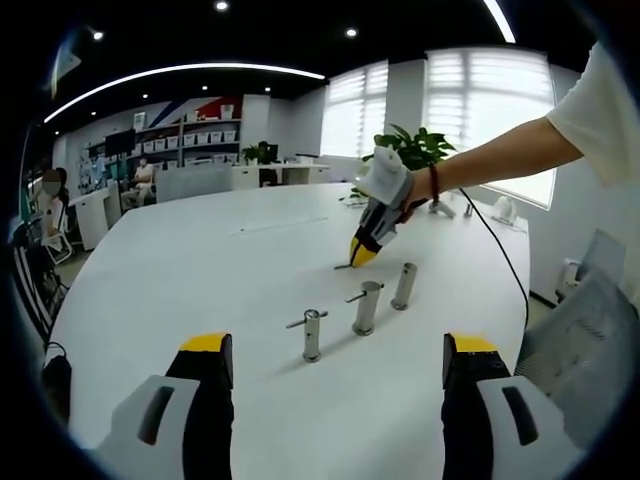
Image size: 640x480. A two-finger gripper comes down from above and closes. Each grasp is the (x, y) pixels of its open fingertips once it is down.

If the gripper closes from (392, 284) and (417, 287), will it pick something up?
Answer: Yes

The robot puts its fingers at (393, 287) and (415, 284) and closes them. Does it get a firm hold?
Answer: Yes

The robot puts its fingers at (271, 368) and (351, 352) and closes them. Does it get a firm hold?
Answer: No

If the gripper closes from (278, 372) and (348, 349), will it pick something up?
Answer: No

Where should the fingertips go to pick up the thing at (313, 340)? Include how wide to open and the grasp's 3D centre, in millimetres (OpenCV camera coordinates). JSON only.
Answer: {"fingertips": [[289, 322], [327, 358]], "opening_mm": 57, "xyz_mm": [-25, 88, 180]}

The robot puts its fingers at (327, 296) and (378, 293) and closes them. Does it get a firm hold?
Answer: No

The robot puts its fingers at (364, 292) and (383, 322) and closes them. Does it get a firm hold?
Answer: Yes

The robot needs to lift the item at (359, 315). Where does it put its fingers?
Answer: [[356, 294], [380, 322]]

